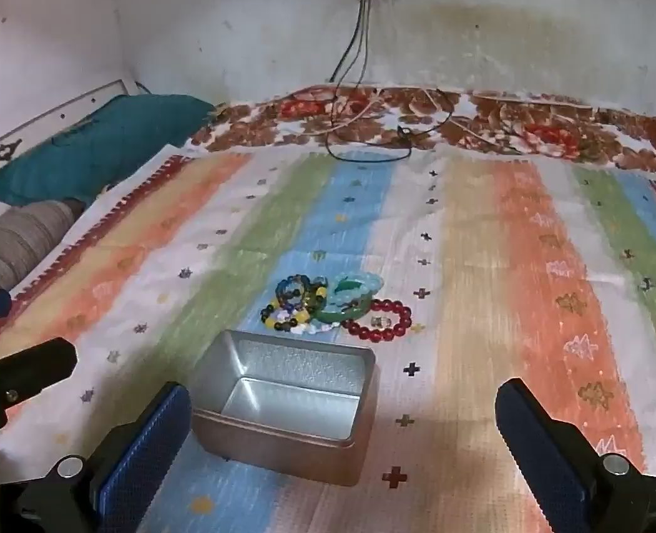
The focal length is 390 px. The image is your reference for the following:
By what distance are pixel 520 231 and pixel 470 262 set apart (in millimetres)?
127

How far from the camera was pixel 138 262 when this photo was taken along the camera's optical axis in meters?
0.568

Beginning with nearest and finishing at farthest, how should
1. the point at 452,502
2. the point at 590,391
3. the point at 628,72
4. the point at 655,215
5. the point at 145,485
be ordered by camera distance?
the point at 145,485 < the point at 452,502 < the point at 590,391 < the point at 655,215 < the point at 628,72

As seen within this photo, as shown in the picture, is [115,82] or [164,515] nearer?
[164,515]

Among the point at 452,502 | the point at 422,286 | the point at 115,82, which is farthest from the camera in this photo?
the point at 115,82

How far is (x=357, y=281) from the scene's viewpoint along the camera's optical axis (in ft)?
1.543

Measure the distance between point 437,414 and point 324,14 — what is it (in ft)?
3.569

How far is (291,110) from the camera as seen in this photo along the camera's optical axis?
3.510 ft

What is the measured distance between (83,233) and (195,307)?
0.436 m

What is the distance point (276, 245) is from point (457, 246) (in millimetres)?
261

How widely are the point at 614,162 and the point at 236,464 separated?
3.129ft

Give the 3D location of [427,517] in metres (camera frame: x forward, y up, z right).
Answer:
(0.229, -0.183, 0.071)

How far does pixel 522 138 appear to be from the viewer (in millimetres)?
805

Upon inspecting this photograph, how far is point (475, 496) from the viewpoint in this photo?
0.777ft

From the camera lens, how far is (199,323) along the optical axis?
440 millimetres

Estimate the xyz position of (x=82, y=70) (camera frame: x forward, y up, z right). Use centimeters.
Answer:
(100.4, 68.6, -86.0)

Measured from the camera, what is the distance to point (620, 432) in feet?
0.825

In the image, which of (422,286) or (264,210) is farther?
(264,210)

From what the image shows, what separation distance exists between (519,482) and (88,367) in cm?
46.5

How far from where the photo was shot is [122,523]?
0.062 m

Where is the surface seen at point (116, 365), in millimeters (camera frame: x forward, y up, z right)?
(388, -111, -247)

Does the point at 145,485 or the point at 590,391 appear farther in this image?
the point at 590,391

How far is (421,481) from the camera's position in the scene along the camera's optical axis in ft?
0.845
